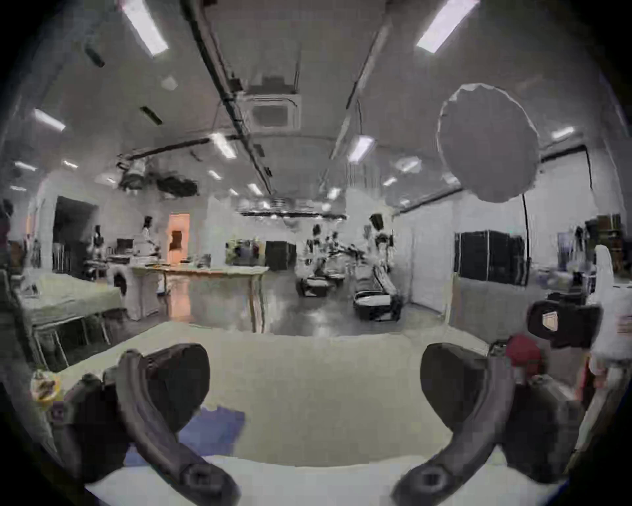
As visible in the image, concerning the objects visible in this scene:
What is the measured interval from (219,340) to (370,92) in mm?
5616

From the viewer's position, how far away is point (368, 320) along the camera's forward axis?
245.6 cm

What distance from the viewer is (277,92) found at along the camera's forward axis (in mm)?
2056

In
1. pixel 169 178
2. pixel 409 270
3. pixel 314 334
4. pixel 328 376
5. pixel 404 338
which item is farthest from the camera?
pixel 169 178

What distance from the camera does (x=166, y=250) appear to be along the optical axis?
598.3 cm

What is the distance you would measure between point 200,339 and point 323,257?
125.26 inches

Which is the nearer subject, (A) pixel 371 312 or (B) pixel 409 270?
(A) pixel 371 312

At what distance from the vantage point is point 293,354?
83.2 cm

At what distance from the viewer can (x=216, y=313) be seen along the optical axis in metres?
2.596

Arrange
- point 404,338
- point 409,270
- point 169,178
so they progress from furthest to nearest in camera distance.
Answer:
point 169,178
point 409,270
point 404,338

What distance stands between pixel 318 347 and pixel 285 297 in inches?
122.39

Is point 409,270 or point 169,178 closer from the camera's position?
point 409,270

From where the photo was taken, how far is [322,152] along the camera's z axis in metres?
6.690

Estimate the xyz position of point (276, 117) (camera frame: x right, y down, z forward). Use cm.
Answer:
(-67.6, -235.1, 262.2)

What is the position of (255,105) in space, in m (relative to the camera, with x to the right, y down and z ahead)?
(-0.966, -2.352, 2.252)

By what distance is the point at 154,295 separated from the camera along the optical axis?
2.063 meters

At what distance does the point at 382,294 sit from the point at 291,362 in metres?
2.142

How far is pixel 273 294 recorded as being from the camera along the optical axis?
4.198 meters

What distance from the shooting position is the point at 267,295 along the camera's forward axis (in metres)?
3.987

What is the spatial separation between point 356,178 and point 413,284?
430.4 cm

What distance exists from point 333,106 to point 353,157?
171.0 centimetres

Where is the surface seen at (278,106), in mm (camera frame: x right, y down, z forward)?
(-596, -2350, 2351)
